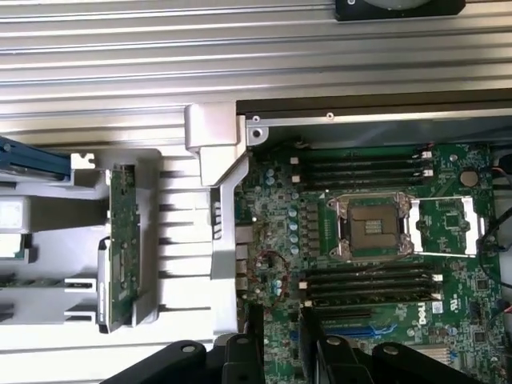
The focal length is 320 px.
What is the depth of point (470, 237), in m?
0.308
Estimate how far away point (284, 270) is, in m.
0.355
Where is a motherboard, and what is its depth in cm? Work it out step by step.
Position in the image: (366, 234)
Edge pixels: (366, 148), (371, 349)
Size in the image = √((371 − 366)² + (349 − 148)²) = 201 px
True size ≈ 22.7 cm
Depth = focal length × true size / size in the image = 320 × 22.7 / 201 = 36.1 cm
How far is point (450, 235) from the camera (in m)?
0.355
